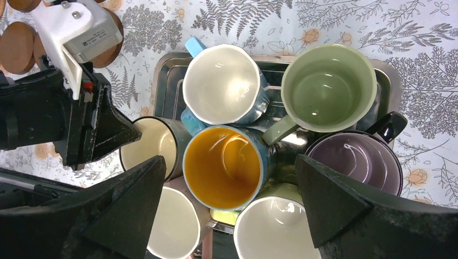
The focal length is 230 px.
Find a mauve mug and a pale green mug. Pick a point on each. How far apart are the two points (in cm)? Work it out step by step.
Mauve mug: pixel (354, 151), depth ≈ 28.7 cm
Pale green mug: pixel (329, 80), depth ≈ 30.2 cm
Offset across the image ≈ 9.4 cm
Depth offset = 30.2 − 28.7 = 1.5 cm
Straight-line distance = √(offset across the image² + depth offset²) = √(9.4² + 1.5²) = 9.5 cm
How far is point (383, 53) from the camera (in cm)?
29.0
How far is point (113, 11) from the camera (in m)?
0.424
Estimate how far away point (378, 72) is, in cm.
28.4
